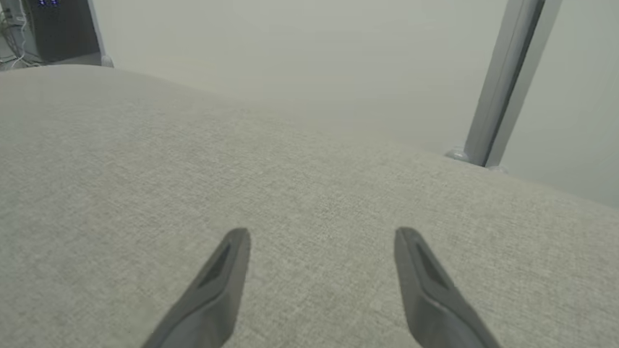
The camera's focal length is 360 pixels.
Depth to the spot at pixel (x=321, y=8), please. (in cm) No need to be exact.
About 63 cm.
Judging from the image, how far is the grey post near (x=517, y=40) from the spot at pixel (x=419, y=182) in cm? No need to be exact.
About 39 cm apart.
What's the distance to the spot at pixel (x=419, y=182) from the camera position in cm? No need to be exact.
About 23 cm.
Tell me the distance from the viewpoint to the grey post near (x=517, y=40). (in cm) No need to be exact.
The camera is 49 cm from the grey post near (x=517, y=40).
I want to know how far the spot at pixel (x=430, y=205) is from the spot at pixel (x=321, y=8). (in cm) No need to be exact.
Estimated: 52 cm.
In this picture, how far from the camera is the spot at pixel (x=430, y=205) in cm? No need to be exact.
It's roughly 20 cm from the lens.
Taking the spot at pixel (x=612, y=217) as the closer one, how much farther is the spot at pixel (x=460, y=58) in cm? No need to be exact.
It's 32 cm deeper.
